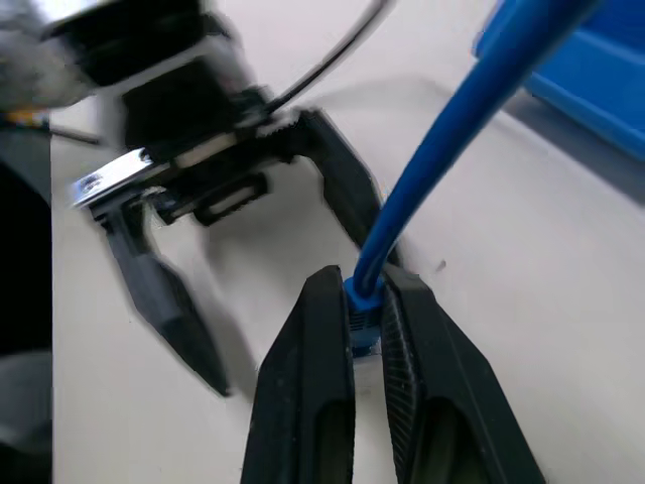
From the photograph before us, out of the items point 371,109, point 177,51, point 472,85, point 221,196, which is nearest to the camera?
point 472,85

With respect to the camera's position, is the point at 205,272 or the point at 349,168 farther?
the point at 205,272

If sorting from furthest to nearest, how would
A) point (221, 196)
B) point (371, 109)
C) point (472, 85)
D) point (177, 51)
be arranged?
1. point (371, 109)
2. point (221, 196)
3. point (177, 51)
4. point (472, 85)

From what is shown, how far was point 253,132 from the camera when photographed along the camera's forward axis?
0.15m

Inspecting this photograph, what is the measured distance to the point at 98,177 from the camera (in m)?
0.14

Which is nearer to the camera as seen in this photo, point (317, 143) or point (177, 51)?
point (177, 51)

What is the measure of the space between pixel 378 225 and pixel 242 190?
3.99 inches

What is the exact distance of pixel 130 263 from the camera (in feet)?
0.45

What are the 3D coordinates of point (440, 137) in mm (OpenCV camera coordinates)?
(18, -15, 57)

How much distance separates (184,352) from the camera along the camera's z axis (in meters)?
0.13

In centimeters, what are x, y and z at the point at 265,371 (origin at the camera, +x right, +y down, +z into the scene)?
(-0.9, 2.2, 6.7)

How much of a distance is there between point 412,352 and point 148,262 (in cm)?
10.2

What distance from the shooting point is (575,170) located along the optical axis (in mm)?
184

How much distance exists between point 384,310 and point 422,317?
1.2cm

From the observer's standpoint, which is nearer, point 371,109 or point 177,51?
point 177,51

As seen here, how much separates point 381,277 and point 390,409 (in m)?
0.03

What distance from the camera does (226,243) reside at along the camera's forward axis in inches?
7.62

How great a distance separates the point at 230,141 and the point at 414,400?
117mm

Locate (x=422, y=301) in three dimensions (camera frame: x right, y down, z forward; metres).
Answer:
(0.020, 0.012, 0.076)

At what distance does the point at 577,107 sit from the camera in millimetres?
167

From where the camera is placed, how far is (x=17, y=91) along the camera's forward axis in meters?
0.20

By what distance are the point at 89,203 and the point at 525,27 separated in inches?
5.48

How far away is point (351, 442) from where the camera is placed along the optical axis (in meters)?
0.06
